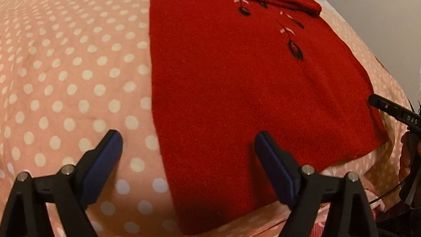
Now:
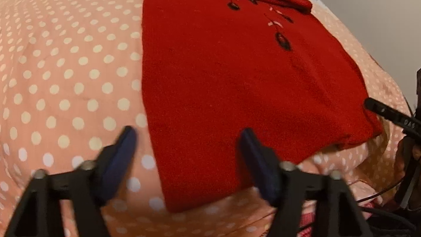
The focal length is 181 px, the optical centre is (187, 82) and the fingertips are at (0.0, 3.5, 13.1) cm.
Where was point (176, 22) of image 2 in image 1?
[185, 29]
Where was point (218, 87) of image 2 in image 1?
[230, 102]
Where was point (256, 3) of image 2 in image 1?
[266, 7]
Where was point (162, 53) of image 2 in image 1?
[172, 66]
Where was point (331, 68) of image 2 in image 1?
[341, 76]
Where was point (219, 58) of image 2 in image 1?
[231, 70]
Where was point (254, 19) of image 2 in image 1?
[265, 25]
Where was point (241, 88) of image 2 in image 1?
[252, 102]
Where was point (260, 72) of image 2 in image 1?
[273, 86]
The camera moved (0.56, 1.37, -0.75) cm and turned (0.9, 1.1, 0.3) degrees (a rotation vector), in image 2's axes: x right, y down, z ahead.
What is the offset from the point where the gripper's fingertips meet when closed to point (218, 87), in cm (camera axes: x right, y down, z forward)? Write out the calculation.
Same point in image 1: (230, 102)
Lens distortion: small
With the camera's turn undone = (230, 102) rotated by (-0.9, -1.1, -0.3) degrees = (227, 105)
Disparity in y = 105 - 87 = 18 px
Pixels from centre = 105 - 82 = 23 px
Depth = (focal length * move down - pixels from centre * move ahead) / disparity = (181 * 1.37 - 23 * (-0.75)) / 18 = (247.97 - (-17.25)) / 18 = 265.22 / 18 = 14.7 cm
Right of the camera = (x - centre x) * depth / focal length = (218 - 187) * 14.7 / 181 = 2.5 cm
Down from the camera = (y - centre y) * depth / focal length = (87 - 82) * 14.7 / 181 = 0.4 cm
From the fingertips = (right, down, depth) - fingertips = (2.5, 0.4, 14.7) - (0.0, 3.5, 13.1) = (2.5, -3.1, 1.6) cm
Between the fingers? no
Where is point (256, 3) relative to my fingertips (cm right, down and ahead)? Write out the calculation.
Same point in image 1: (266, 7)
Lens distortion: too large to triangulate
Estimated depth ≈ 25.5 cm
Right of the camera ≈ 11.0 cm
Down from the camera ≈ -12.6 cm
From the fingertips = (right, down, depth) - fingertips = (11.0, -12.6, 25.5) - (0.0, 3.5, 13.1) = (11.0, -16.1, 12.4) cm
Between the fingers? no
